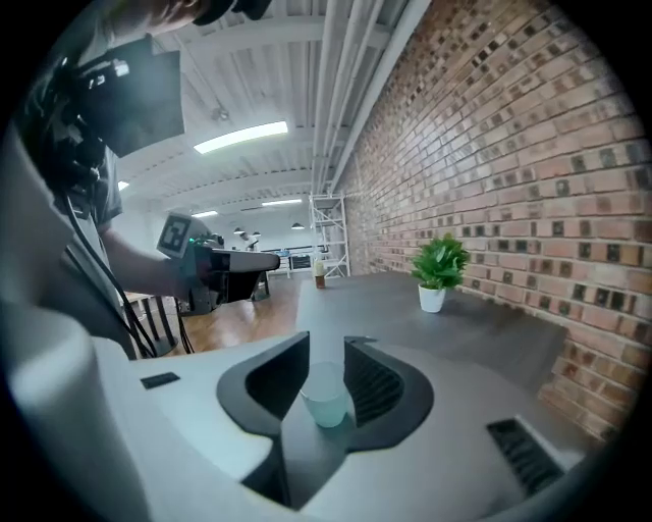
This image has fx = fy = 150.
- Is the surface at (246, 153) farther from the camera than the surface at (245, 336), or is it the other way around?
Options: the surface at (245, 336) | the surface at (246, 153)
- the surface at (246, 153)
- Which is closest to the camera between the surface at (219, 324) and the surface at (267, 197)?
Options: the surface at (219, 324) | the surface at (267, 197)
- the surface at (219, 324)
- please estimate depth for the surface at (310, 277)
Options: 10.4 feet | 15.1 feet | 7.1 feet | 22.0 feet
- 15.1 feet
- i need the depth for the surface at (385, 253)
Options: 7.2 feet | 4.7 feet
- 4.7 feet
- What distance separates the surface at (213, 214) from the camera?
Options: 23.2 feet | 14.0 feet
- 14.0 feet
